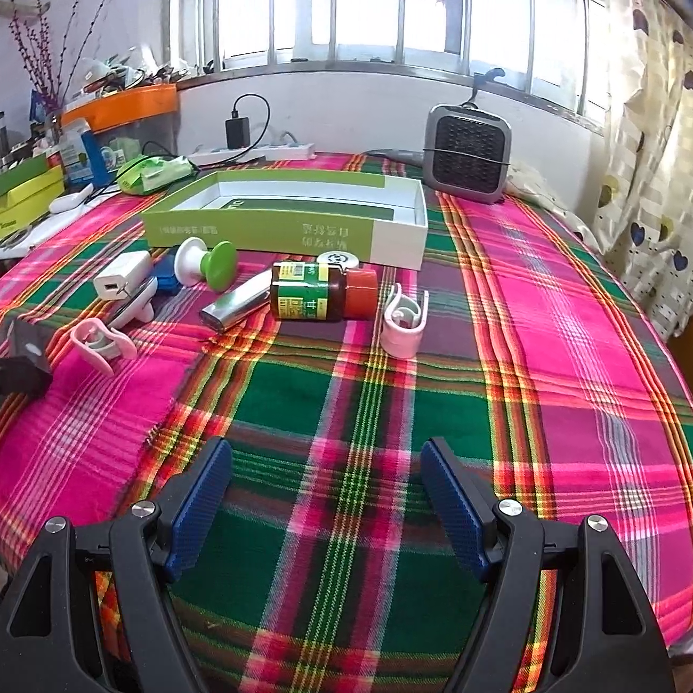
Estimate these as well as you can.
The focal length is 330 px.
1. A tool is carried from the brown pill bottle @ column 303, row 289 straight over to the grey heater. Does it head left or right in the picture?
right
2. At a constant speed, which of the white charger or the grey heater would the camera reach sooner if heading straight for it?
the white charger
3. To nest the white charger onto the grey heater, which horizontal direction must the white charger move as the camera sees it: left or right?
right
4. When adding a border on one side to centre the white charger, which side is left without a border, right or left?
right
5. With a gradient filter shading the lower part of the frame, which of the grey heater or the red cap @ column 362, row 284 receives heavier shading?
the red cap
